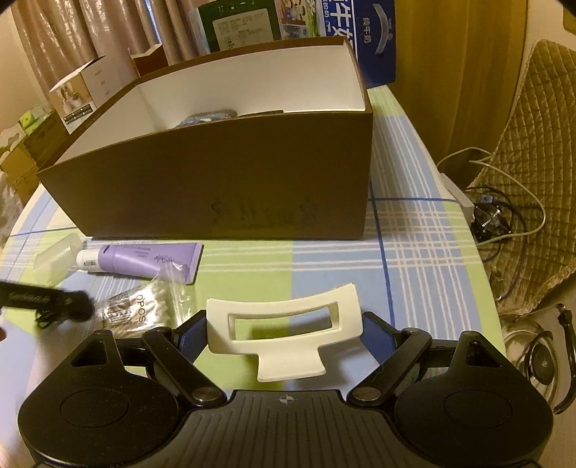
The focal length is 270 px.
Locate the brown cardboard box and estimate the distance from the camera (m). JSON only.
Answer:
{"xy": [228, 180], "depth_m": 0.191}

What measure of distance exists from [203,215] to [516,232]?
2.368ft

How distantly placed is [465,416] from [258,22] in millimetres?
511

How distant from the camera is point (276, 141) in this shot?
0.525 ft

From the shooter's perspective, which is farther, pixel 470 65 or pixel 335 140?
pixel 470 65

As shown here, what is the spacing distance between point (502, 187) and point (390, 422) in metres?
0.80

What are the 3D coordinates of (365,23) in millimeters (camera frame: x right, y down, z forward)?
(123, -340, 327)

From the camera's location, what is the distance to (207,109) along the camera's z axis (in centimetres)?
39.3

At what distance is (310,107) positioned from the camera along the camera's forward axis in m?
0.38

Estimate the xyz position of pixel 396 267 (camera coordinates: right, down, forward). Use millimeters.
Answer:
(88, 26, 207)

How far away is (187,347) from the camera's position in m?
0.10

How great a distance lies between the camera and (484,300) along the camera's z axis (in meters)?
0.17

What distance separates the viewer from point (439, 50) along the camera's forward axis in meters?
0.47

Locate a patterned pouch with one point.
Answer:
(206, 116)

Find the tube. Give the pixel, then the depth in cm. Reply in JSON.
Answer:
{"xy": [141, 258], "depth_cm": 23.0}

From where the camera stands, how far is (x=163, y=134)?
0.531 ft

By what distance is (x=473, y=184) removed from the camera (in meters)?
0.69

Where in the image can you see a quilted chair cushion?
(535, 162)

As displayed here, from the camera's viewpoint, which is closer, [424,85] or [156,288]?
[156,288]

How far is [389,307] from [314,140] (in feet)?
0.42

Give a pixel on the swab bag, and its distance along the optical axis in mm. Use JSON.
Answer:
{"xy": [141, 307], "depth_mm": 191}

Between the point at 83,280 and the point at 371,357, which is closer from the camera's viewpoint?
the point at 371,357
